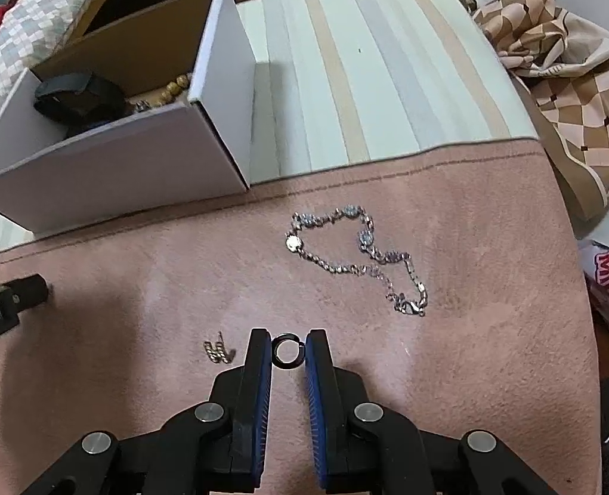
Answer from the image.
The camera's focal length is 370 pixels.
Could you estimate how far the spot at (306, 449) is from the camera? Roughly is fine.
Somewhere near 138 mm.
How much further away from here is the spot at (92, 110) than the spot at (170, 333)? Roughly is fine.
The spot at (92, 110) is 58 mm farther back.
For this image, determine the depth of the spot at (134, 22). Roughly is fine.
I'd estimate 196 mm.
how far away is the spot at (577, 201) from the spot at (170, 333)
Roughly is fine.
Just about 527 mm.
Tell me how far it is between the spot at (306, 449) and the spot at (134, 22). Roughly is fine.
Estimated: 272 mm.
